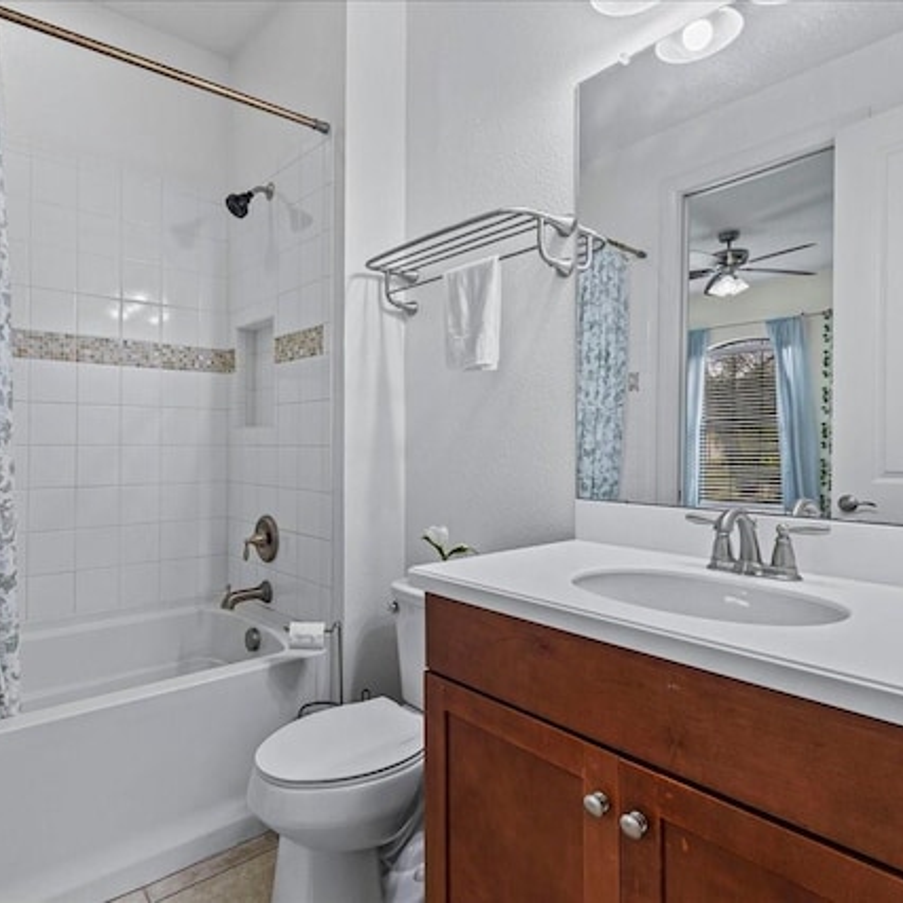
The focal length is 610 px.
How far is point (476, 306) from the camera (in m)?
1.57
